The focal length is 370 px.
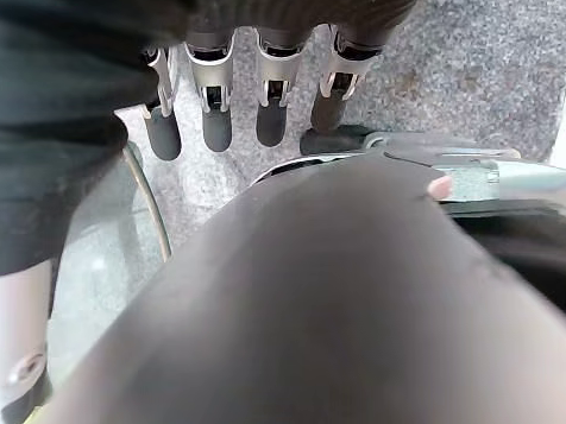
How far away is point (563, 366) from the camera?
2.36 inches

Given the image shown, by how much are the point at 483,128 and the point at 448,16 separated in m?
0.164

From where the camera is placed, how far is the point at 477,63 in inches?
22.53

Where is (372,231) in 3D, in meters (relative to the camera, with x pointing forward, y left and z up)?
(0.087, -0.020, -0.004)

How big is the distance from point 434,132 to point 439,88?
6.1 cm

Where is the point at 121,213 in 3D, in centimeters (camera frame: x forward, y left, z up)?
(71.6, 32.1, -0.2)

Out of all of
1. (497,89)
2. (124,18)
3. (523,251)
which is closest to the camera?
(124,18)

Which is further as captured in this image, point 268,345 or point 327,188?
point 327,188

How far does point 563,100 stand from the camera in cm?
57.0

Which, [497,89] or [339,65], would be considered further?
[497,89]

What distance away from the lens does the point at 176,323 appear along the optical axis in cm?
6.2

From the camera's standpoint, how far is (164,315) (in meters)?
0.064

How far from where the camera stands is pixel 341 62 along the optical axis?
109mm

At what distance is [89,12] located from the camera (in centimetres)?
3.9

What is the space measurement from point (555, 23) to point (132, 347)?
676mm

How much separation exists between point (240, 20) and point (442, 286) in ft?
0.212

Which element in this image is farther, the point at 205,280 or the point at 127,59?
the point at 205,280

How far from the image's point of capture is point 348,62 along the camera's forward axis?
0.358 ft

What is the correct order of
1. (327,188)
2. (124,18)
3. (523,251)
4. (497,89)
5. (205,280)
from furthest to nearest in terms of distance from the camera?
(497,89), (327,188), (523,251), (205,280), (124,18)

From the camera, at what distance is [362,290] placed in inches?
2.63

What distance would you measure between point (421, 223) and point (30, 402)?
0.093 meters

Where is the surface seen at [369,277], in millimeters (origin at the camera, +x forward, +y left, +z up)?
(70, -15, -12)

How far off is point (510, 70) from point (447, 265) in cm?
60.0
